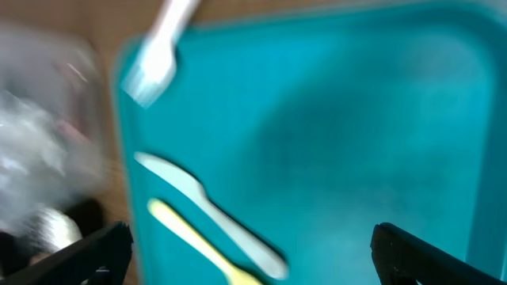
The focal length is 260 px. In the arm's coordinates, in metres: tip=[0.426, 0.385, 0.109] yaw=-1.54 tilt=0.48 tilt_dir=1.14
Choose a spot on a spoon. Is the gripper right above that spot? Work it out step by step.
Spoon: pixel (164, 214)
Going straight down, the gripper lands at: (315, 158)
Gap right in the picture ≈ -0.151 m
Gap up in the picture ≈ -0.078 m
Picture right, in the arm's axes = (cos(yaw), sin(yaw)) = (cos(-1.54), sin(-1.54)) = (0.031, -1.000)
Picture up, in the arm's axes = (-sin(yaw), cos(yaw)) = (1.000, 0.031)
Move = gap right × picture right + gap up × picture up = -0.151 × (0.031, -1.000) + (-0.078) × (1.000, 0.031) = (-0.083, 0.149) m
Target = tip + move = (0.426, 0.385) + (-0.083, 0.149) = (0.343, 0.534) m
Length of the move = √((-0.083)² + 0.149²) = 0.171 m
Lined up (within 0.02 m)? 0.171 ≥ 0.02, so no
